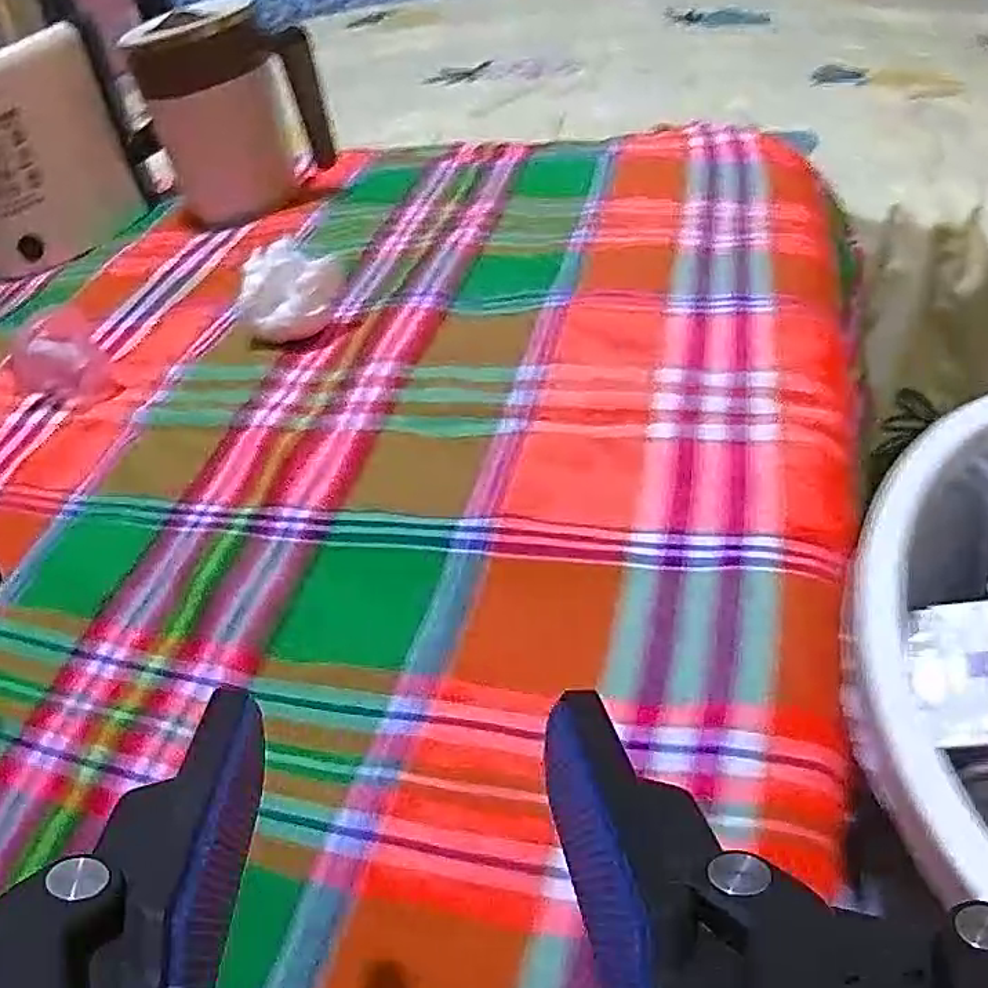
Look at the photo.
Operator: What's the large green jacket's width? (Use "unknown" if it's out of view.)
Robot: unknown
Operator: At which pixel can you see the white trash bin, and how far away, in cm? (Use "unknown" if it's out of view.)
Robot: (881, 640), 18.7 cm
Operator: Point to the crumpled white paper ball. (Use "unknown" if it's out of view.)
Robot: (290, 289)
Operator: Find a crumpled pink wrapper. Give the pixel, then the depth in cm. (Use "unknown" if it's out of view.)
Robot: (62, 358), 36.3 cm
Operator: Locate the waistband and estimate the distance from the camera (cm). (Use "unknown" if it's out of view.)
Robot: unknown
